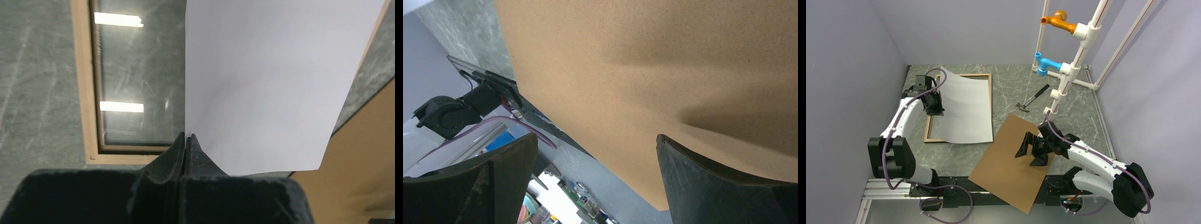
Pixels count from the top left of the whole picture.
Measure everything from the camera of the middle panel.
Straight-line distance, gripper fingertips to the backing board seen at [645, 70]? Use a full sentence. The distance from the fingertips to the backing board seen at [645, 70] is 60 millimeters.
